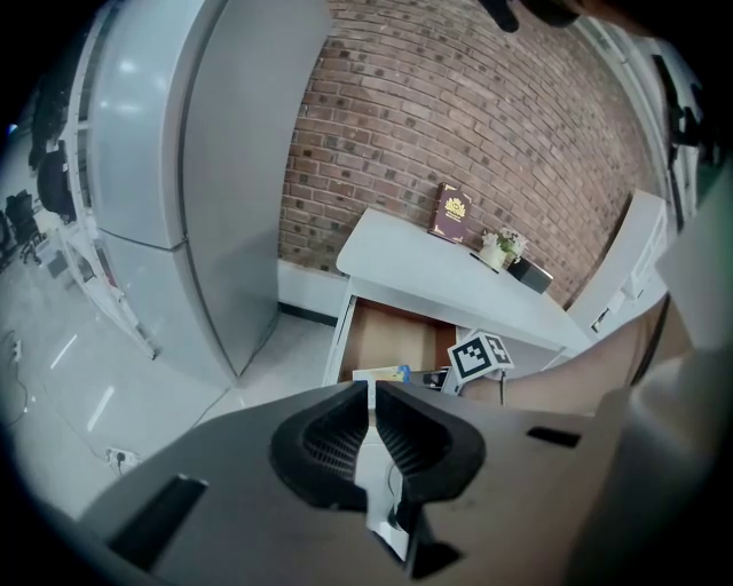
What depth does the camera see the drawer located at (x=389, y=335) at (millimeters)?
about 478 mm

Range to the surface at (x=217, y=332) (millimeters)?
about 452 mm

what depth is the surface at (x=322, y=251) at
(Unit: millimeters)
about 870 mm

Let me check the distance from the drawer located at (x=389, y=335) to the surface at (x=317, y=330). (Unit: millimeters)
about 721 mm

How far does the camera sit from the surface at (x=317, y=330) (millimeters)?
about 1076 mm

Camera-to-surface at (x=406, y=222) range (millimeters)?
about 715 mm

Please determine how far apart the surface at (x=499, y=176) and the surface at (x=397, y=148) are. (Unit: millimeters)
about 488 mm

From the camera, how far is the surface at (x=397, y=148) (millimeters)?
about 579 mm

